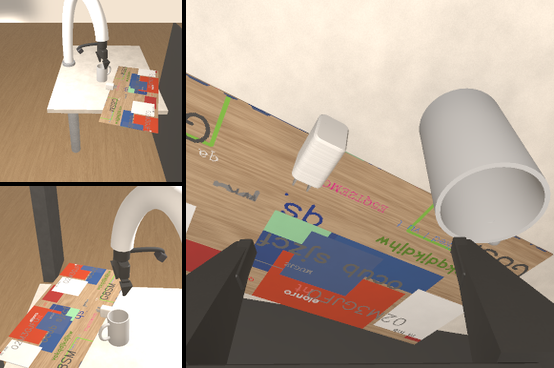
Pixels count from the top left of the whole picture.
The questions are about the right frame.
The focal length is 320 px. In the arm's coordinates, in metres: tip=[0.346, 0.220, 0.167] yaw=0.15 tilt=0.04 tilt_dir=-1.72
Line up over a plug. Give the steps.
Plug: at (321, 152)
Spot straight below the gripper: (363, 98)
Offset right in the picture: about -0.030 m
Offset up in the picture: about -0.023 m
Picture right, in the arm's axes = (cos(yaw), sin(yaw)) = (cos(0.15), sin(0.15)) = (0.989, 0.149)
Picture up, in the arm's axes = (-sin(yaw), cos(yaw)) = (-0.149, 0.989)
Move = offset right * picture right + offset up * picture up = -0.030 * (0.989, 0.149) + (-0.023) * (-0.149, 0.989) = (-0.026, -0.027) m
New position = tip + move = (0.346, 0.220) + (-0.026, -0.027) = (0.320, 0.193) m
Length of the move = sqrt((-0.026)^2 + (-0.027)^2) = 0.037 m
Already lined up (within 0.02 m)? 0.037 >= 0.02, so no
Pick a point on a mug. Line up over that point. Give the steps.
Mug: at (472, 146)
Spot straight below the gripper: (363, 98)
Offset right in the picture: about 0.065 m
Offset up in the picture: about 0.004 m
Picture right, in the arm's axes = (cos(yaw), sin(yaw)) = (cos(0.15), sin(0.15)) = (0.989, 0.149)
Picture up, in the arm's axes = (-sin(yaw), cos(yaw)) = (-0.149, 0.989)
Move = offset right * picture right + offset up * picture up = 0.065 * (0.989, 0.149) + 0.004 * (-0.149, 0.989) = (0.064, 0.014) m
New position = tip + move = (0.346, 0.220) + (0.064, 0.014) = (0.410, 0.234) m
Length of the move = sqrt(0.064^2 + 0.014^2) = 0.066 m
Already lined up (within 0.02 m)? 0.066 >= 0.02, so no
